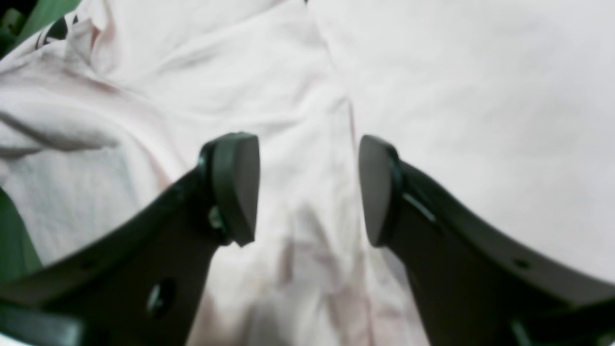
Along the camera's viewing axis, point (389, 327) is 0.121 m out.
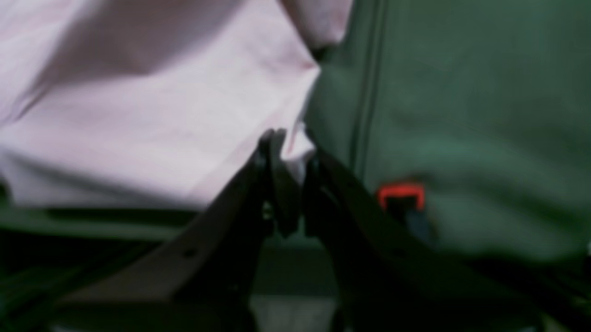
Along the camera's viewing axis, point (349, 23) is 0.154 m out.
